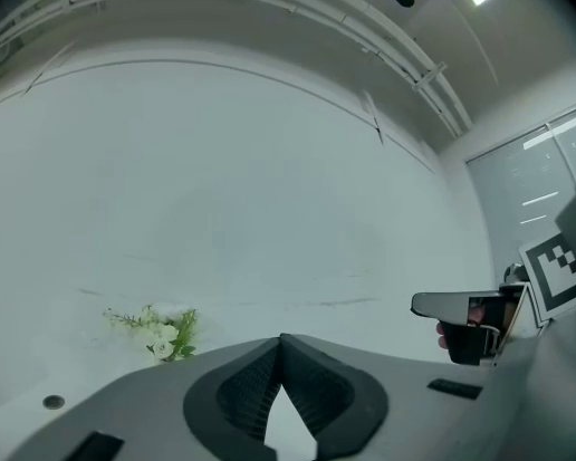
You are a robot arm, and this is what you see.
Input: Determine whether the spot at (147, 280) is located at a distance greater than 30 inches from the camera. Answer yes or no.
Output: No.
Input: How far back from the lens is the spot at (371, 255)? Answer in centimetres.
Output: 70 centimetres.
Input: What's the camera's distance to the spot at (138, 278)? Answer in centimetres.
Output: 35 centimetres.
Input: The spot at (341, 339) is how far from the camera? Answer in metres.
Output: 0.52 metres.
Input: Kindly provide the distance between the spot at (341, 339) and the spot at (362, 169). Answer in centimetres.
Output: 82 centimetres.
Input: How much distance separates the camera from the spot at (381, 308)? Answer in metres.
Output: 0.64 metres.
